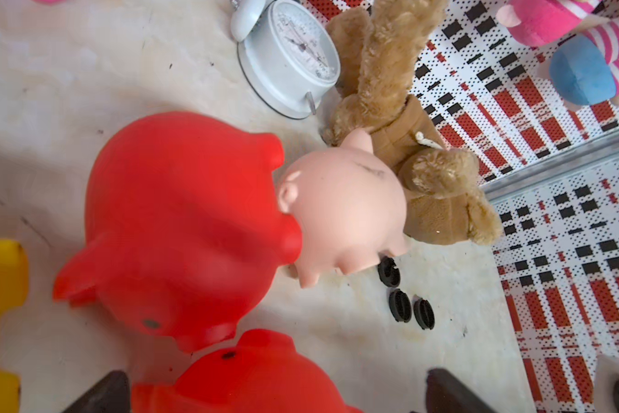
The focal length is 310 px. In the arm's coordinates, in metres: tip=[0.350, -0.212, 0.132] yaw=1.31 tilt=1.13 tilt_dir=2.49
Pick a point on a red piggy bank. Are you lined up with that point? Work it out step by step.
Red piggy bank: pixel (190, 236)
Going straight down, the gripper lands at: (140, 393)
Error right in the picture ≈ -0.021 m, ignoring height (the point only appears right of the landing spot because of the viewpoint)
Error up in the picture ≈ 0.053 m
Picture right, in the arm's axes = (cos(yaw), sin(yaw)) = (cos(1.31), sin(1.31)) = (0.258, 0.966)
Picture up, in the arm's axes = (-sin(yaw), cos(yaw)) = (-0.966, 0.258)
Move = error right · picture right + error up · picture up = -0.021 · (0.258, 0.966) + 0.053 · (-0.966, 0.258) = (-0.057, -0.007) m
Target = tip + move = (0.350, -0.212) + (-0.057, -0.007) = (0.293, -0.219) m
Length of the move = √((-0.057)² + (-0.007)²) = 0.057 m
Lined up (within 0.02 m)? 0.057 ≥ 0.02, so no
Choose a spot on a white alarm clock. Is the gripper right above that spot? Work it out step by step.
White alarm clock: pixel (287, 56)
Going straight down, the gripper lands at: (140, 393)
Error right in the picture ≈ 0.067 m
Error up in the picture ≈ 0.277 m
Picture right, in the arm's axes = (cos(yaw), sin(yaw)) = (cos(1.31), sin(1.31)) = (0.258, 0.966)
Picture up, in the arm's axes = (-sin(yaw), cos(yaw)) = (-0.966, 0.258)
Move = error right · picture right + error up · picture up = 0.067 · (0.258, 0.966) + 0.277 · (-0.966, 0.258) = (-0.250, 0.136) m
Target = tip + move = (0.350, -0.212) + (-0.250, 0.136) = (0.100, -0.076) m
Length of the move = √((-0.250)² + 0.136²) = 0.285 m
Lined up (within 0.02 m)? 0.285 ≥ 0.02, so no
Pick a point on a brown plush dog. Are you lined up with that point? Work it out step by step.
Brown plush dog: pixel (379, 43)
Going straight down, the gripper lands at: (140, 393)
Error right in the picture ≈ 0.129 m
Error up in the picture ≈ 0.279 m
Picture right, in the arm's axes = (cos(yaw), sin(yaw)) = (cos(1.31), sin(1.31)) = (0.258, 0.966)
Picture up, in the arm's axes = (-sin(yaw), cos(yaw)) = (-0.966, 0.258)
Move = error right · picture right + error up · picture up = 0.129 · (0.258, 0.966) + 0.279 · (-0.966, 0.258) = (-0.236, 0.197) m
Target = tip + move = (0.350, -0.212) + (-0.236, 0.197) = (0.114, -0.015) m
Length of the move = √((-0.236)² + 0.197²) = 0.307 m
Lined up (within 0.02 m)? 0.307 ≥ 0.02, so no
